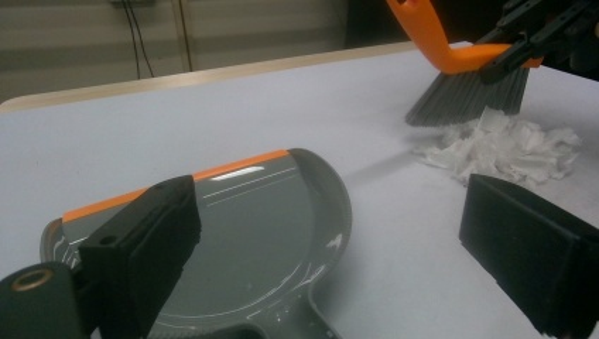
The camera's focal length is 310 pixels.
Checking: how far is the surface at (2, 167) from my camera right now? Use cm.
Somewhere near 25.3 centimeters.
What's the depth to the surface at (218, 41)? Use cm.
143.3 centimeters.
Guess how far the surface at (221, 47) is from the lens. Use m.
I'd estimate 1.454 meters.
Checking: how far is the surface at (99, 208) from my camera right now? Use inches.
The camera is 8.5 inches from the surface at (99, 208).
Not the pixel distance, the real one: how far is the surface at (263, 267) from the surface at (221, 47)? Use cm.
Just about 146.0 centimeters.
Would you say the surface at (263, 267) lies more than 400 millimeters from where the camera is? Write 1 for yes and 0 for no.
0
